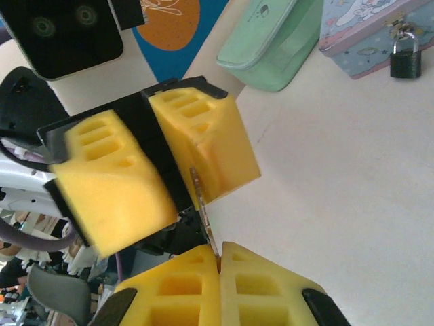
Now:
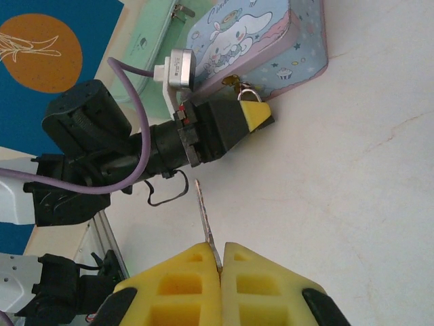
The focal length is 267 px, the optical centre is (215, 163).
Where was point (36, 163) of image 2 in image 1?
moved
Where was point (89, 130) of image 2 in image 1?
moved
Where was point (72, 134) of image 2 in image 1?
moved
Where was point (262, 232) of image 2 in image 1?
[376, 230]
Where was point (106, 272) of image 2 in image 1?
[189, 223]
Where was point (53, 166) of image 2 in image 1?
moved
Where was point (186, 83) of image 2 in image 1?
moved
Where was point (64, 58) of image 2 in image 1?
[183, 18]
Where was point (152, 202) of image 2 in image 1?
hidden
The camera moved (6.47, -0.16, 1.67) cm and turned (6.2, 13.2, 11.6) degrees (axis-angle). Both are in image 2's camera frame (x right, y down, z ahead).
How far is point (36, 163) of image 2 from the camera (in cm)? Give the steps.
In image 1: it moved, so can't triangulate
Depth by eye ≈ 29.6 cm
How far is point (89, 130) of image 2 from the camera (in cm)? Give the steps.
In image 1: it moved, so can't triangulate
Depth by eye ≈ 24.8 cm
